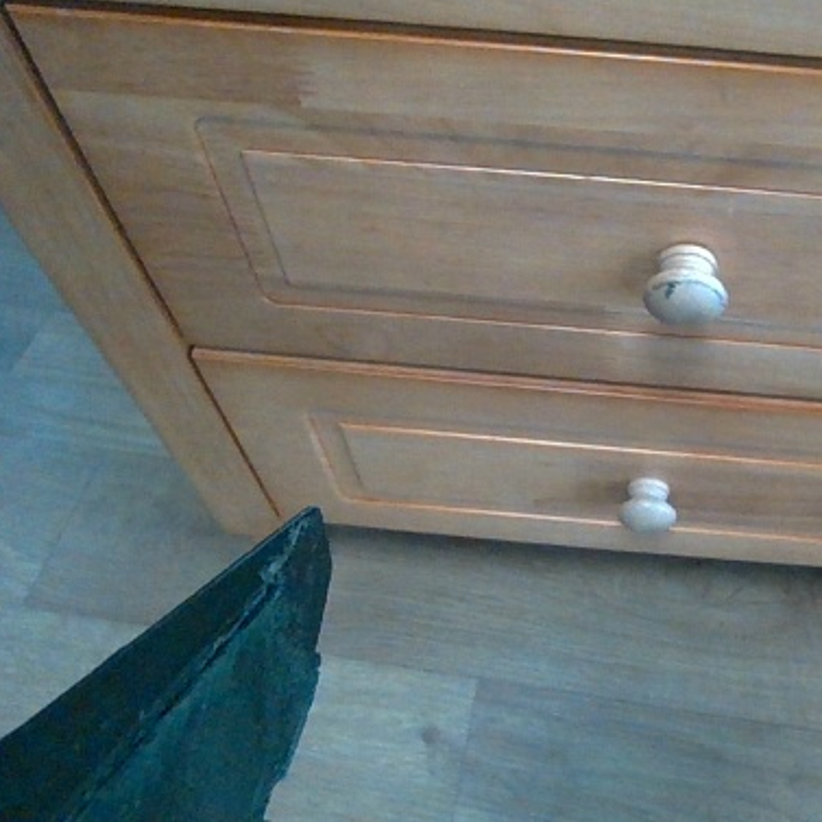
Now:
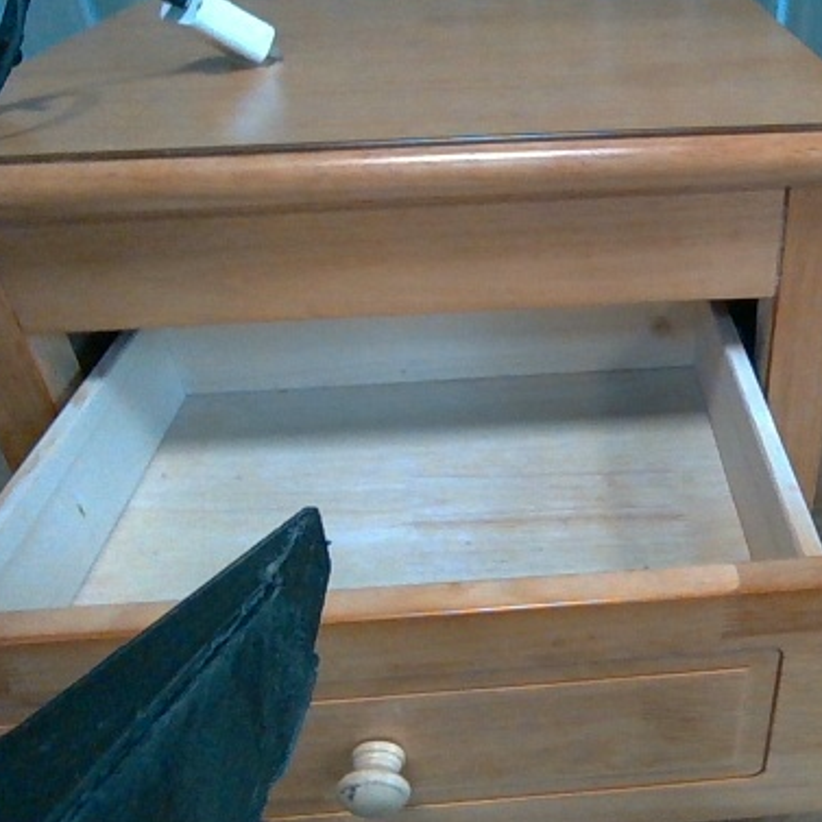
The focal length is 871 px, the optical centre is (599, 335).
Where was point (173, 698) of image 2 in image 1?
on the gripper
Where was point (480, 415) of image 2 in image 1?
hidden
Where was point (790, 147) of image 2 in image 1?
out of view
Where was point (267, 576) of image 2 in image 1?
on the gripper
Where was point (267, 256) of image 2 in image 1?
out of view
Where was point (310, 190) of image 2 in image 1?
out of view
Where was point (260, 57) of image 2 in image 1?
out of view
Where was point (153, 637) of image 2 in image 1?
on the gripper
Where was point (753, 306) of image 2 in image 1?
out of view
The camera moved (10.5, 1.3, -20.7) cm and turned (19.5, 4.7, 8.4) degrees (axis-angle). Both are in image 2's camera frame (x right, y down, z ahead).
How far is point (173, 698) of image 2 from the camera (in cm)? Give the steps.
Same point in image 1: it moves with the camera, so can't triangulate
Depth by eye ≈ 7.1 cm
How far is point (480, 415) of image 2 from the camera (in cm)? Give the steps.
Same point in image 1: hidden, so can't triangulate
Depth by eye ≈ 53.4 cm
